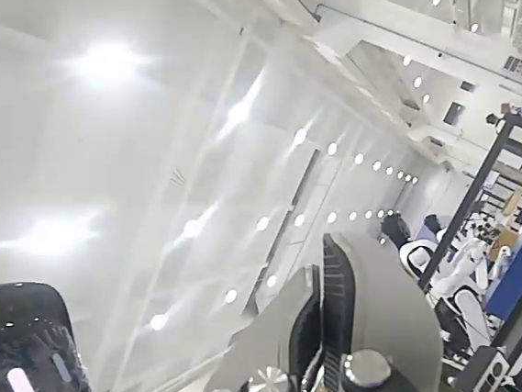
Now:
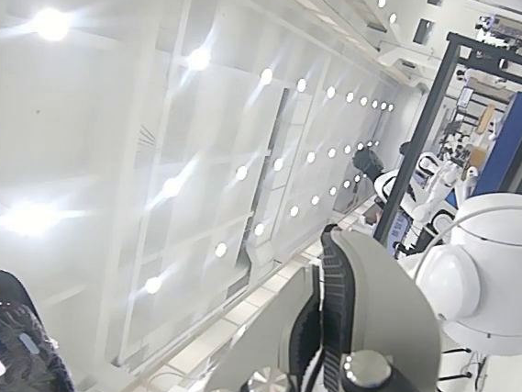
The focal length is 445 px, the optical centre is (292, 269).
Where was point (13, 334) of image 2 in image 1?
[47, 355]
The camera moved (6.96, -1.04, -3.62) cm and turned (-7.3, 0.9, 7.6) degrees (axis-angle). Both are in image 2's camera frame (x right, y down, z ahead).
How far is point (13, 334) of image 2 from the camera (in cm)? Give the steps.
Match in image 1: (47, 355)
Lens distortion: too large to triangulate
Estimated depth: about 52.4 cm
